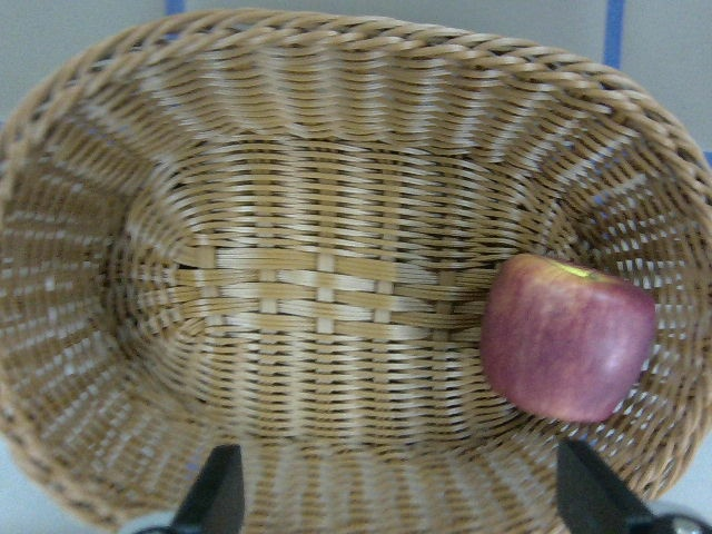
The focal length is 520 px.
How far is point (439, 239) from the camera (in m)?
0.282
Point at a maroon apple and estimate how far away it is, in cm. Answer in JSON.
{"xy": [570, 328], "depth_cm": 21.8}
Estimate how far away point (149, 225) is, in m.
0.265
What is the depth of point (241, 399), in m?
0.279
